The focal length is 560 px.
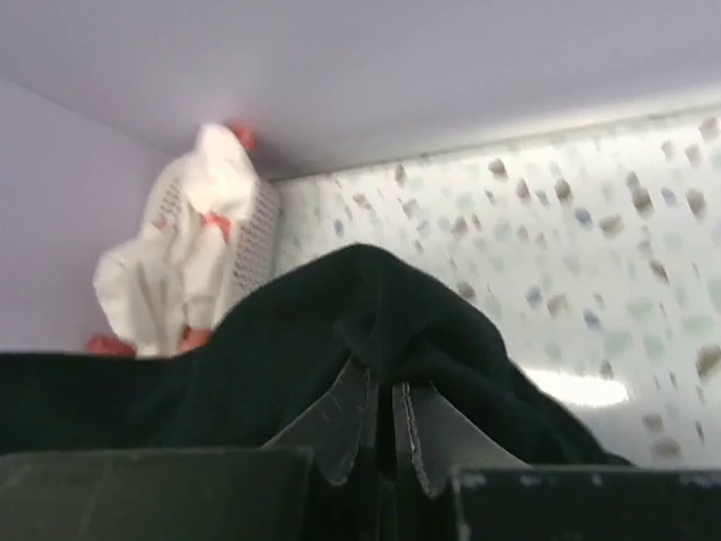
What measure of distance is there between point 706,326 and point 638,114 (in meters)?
0.19

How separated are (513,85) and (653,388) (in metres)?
0.29

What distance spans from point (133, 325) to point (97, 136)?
318 mm

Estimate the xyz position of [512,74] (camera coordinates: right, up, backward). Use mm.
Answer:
(134, 174, -491)

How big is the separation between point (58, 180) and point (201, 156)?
211 mm

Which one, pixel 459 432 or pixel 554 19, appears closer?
pixel 459 432

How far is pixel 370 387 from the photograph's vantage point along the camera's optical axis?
10.6 cm

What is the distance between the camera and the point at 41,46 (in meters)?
0.61

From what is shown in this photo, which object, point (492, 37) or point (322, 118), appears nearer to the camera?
point (492, 37)

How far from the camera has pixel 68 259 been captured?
2.566 feet

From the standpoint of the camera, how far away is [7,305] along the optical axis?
72.9 cm

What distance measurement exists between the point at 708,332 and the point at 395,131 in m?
0.39

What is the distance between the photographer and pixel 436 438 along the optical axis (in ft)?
0.27

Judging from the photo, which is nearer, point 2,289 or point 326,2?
point 326,2

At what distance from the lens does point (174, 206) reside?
730mm

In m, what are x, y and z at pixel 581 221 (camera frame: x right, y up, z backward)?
(0.194, 0.043, -0.479)

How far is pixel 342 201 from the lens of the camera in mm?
694

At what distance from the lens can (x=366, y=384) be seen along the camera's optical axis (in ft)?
0.35

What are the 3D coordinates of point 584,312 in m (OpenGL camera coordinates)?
(0.188, -0.035, -0.456)

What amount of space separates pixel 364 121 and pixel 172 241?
0.28 meters

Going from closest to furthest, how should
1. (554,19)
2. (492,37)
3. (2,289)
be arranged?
(554,19), (492,37), (2,289)

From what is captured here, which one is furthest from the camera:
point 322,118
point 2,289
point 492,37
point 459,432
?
point 2,289

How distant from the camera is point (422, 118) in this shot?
600 mm
